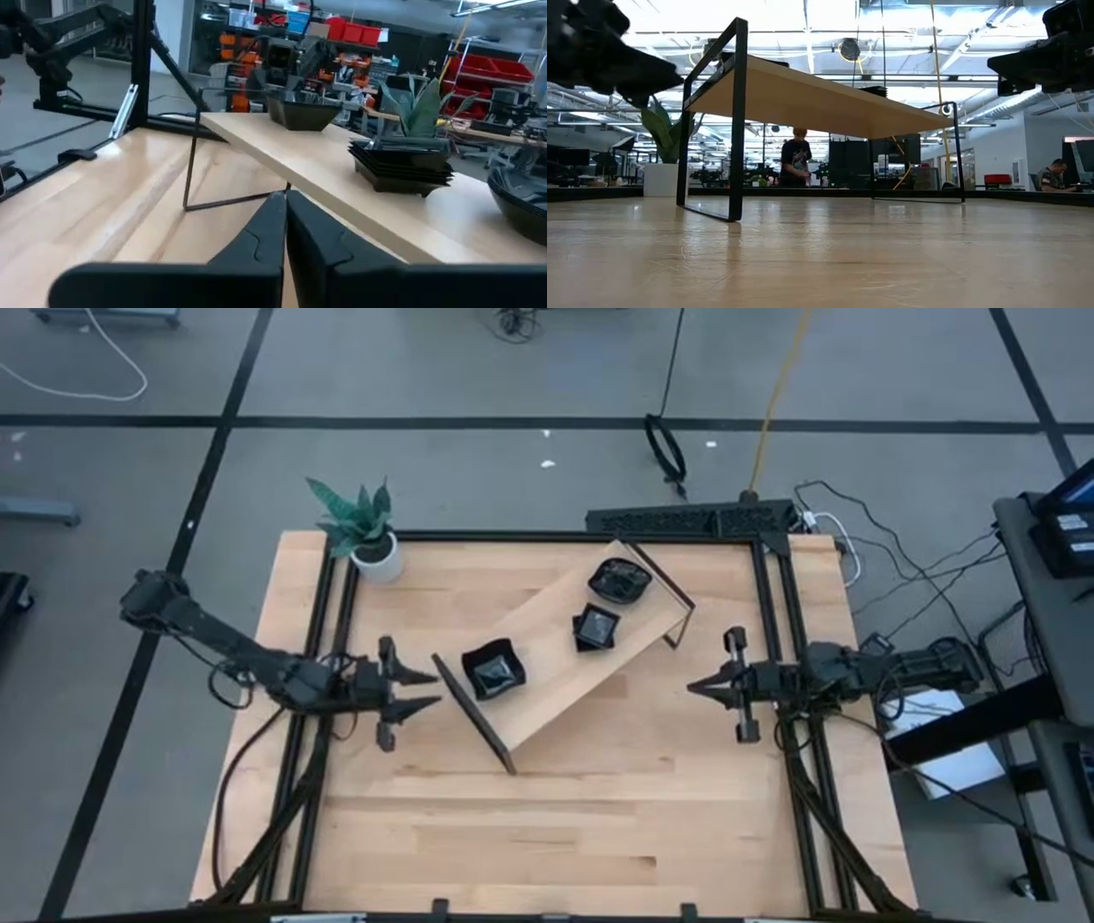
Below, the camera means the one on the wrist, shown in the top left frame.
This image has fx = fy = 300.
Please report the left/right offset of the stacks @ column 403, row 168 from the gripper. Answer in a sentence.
It comes to 11 cm right.
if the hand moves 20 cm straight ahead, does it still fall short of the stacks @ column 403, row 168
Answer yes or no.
No
